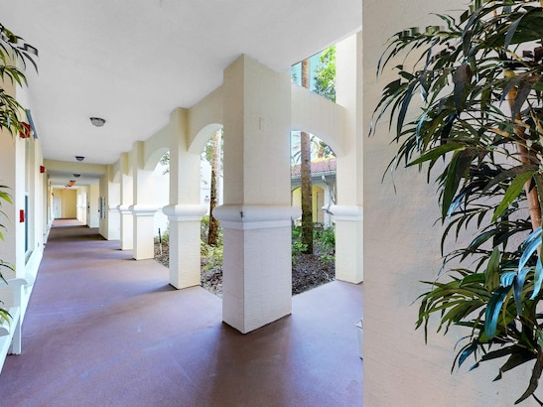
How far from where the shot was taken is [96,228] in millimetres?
12537

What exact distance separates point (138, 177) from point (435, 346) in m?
6.04

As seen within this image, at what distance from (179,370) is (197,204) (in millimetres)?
2578

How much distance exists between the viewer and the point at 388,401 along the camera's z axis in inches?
53.0

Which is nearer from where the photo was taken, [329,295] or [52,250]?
[329,295]

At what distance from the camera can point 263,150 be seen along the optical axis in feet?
9.30

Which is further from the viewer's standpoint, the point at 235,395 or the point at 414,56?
the point at 235,395

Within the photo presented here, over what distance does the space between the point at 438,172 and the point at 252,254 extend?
191 cm

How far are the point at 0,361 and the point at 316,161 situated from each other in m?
10.3

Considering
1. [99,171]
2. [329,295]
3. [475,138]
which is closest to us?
[475,138]

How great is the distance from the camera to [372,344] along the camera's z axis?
1.42 metres

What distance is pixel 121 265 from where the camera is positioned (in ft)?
17.5

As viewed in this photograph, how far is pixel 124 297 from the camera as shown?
11.7ft

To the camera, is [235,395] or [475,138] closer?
[475,138]

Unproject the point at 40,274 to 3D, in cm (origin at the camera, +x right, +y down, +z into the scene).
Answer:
(-437, 134, 453)

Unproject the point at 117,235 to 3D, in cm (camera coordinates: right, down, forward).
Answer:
(-560, 117, 891)

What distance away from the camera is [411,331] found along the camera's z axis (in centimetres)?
129

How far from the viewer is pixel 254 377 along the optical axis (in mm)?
1958

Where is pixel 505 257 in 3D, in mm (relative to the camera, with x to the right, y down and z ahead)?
(641, 149, 749)

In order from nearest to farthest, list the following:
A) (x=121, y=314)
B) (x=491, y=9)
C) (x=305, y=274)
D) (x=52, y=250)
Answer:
(x=491, y=9)
(x=121, y=314)
(x=305, y=274)
(x=52, y=250)

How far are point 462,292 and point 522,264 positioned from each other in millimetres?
263

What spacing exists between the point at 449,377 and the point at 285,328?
179 cm

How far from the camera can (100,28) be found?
2.09 m
